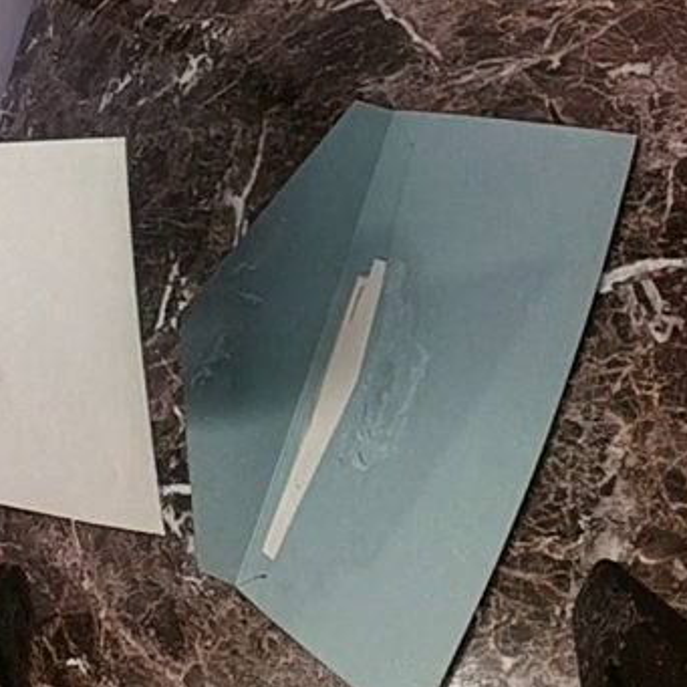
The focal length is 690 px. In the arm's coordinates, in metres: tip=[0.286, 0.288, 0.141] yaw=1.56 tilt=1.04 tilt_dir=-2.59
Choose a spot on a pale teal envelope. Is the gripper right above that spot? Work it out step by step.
Pale teal envelope: at (478, 220)
Where the gripper would land: (602, 544)
Error right in the picture: about -0.033 m
Error up in the picture: about 0.115 m
Picture right, in the arm's axes = (cos(yaw), sin(yaw)) = (cos(1.56), sin(1.56)) = (0.011, 1.000)
Picture up, in the arm's axes = (-sin(yaw), cos(yaw)) = (-1.000, 0.011)
Move = error right * picture right + error up * picture up = -0.033 * (0.011, 1.000) + 0.115 * (-1.000, 0.011) = (-0.115, -0.032) m
Target = tip + move = (0.286, 0.288) + (-0.115, -0.032) = (0.171, 0.256) m
Distance to move = sqrt((-0.115)^2 + (-0.032)^2) = 0.119 m
Lined up (within 0.02 m)? 0.119 >= 0.02, so no
